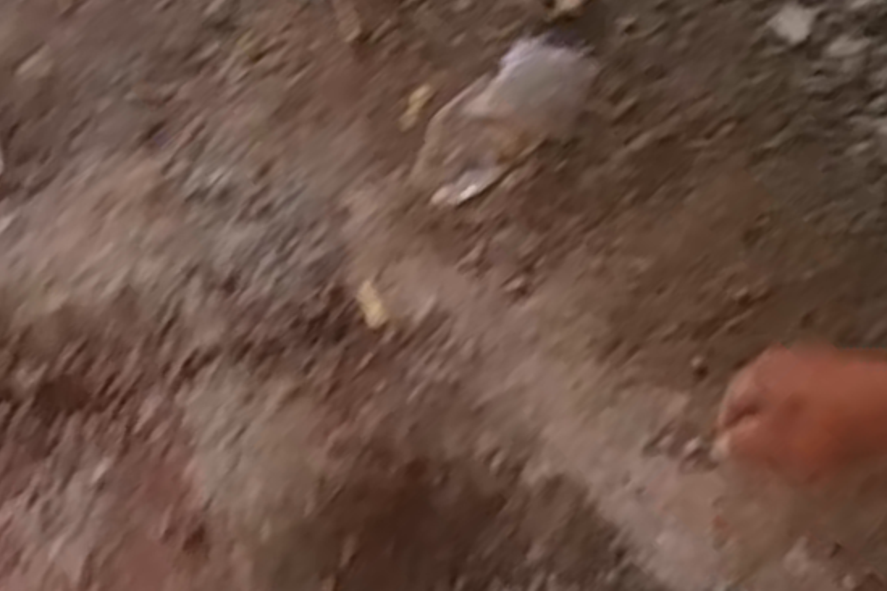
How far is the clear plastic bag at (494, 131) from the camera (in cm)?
155.3
